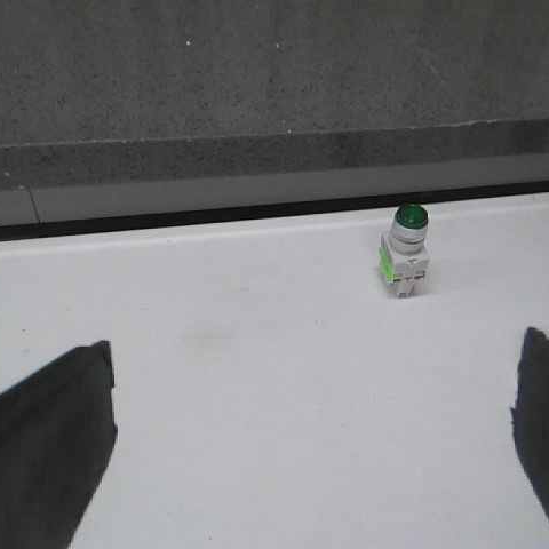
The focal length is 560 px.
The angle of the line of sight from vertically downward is 43 deg.
